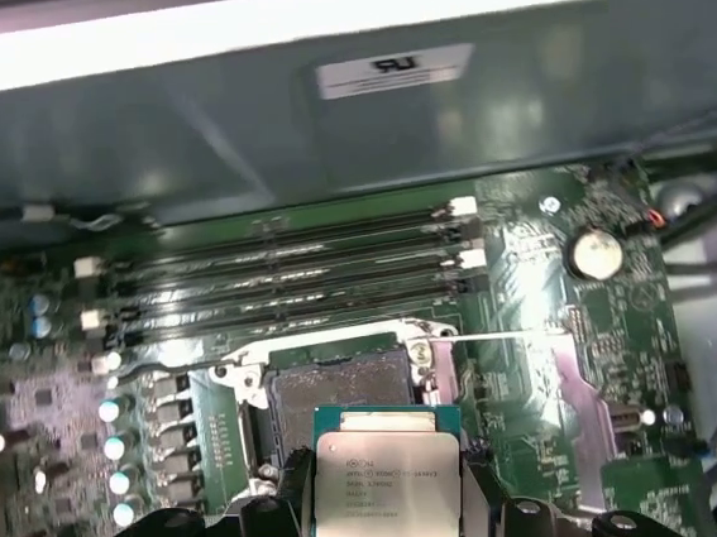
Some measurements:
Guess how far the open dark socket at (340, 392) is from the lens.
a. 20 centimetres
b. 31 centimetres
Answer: a
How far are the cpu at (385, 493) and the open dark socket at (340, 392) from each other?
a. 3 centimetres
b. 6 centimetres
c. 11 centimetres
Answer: b
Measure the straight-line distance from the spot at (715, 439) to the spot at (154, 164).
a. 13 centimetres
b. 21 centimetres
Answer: b
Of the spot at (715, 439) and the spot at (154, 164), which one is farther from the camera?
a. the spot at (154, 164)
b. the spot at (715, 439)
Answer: b
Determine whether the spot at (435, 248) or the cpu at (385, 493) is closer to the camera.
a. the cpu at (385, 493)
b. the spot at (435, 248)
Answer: a
